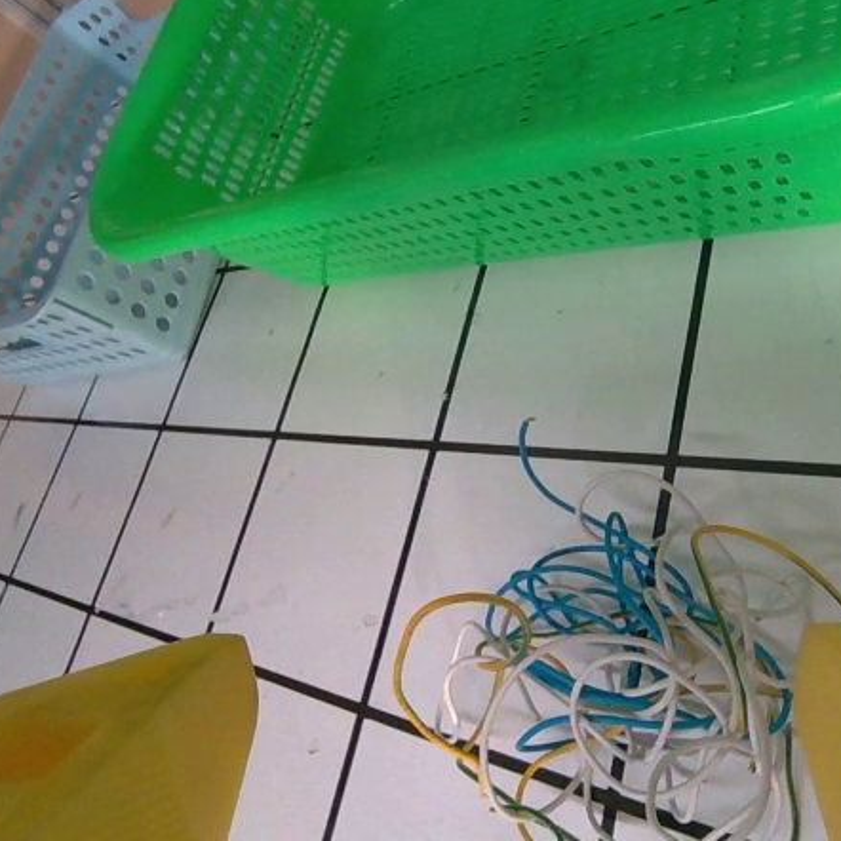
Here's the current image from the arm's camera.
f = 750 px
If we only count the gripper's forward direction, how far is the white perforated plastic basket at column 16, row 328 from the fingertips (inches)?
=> About 11.1 inches, forward only.
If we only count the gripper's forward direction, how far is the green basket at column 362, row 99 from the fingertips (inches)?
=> About 15.1 inches, forward only.
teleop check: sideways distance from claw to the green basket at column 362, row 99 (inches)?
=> 3.3 inches to the left, approximately.
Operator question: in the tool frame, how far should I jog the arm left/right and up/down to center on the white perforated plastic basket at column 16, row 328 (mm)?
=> The gripper should go 249 millimetres to the left and 66 millimetres down.
